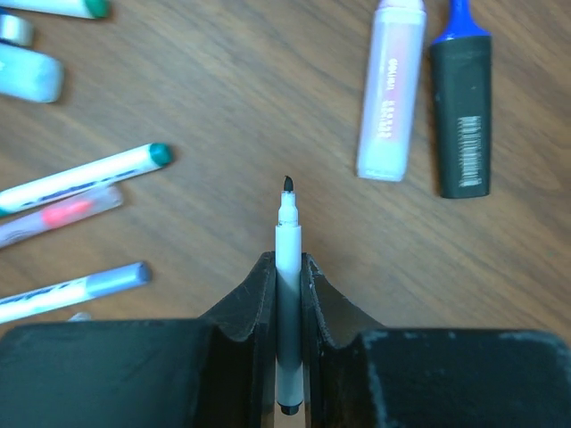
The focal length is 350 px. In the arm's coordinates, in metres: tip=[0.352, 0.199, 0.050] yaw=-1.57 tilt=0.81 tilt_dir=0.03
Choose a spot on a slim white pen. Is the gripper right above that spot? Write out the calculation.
Slim white pen: at (288, 231)
Where the gripper would land: (289, 261)
Gap right in the picture: about 0.001 m
Gap up in the picture: about 0.016 m
Picture right, in the arm's axes = (cos(yaw), sin(yaw)) = (cos(-1.57), sin(-1.57)) = (0.001, -1.000)
Picture up, in the arm's axes = (-sin(yaw), cos(yaw)) = (1.000, 0.001)
Move = gap right * picture right + gap up * picture up = 0.001 * (0.001, -1.000) + 0.016 * (1.000, 0.001) = (0.016, -0.001) m
Target = tip + move = (0.352, 0.199) + (0.016, -0.001) = (0.368, 0.198) m
Length of the move = sqrt(0.016^2 + (-0.001)^2) = 0.016 m
Lined up (within 0.02 m)? 0.016 < 0.02, so yes
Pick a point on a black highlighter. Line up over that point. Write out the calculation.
Black highlighter: at (460, 53)
Where the gripper would land: (289, 261)
Gap right in the picture: about 0.077 m
Gap up in the picture: about 0.092 m
Picture right, in the arm's axes = (cos(yaw), sin(yaw)) = (cos(-1.57), sin(-1.57)) = (0.001, -1.000)
Picture up, in the arm's axes = (-sin(yaw), cos(yaw)) = (1.000, 0.001)
Move = gap right * picture right + gap up * picture up = 0.077 * (0.001, -1.000) + 0.092 * (1.000, 0.001) = (0.092, -0.077) m
Target = tip + move = (0.352, 0.199) + (0.092, -0.077) = (0.444, 0.122) m
Length of the move = sqrt(0.092^2 + (-0.077)^2) = 0.120 m
Lined up before the move (within 0.02 m)? 0.120 >= 0.02, so no
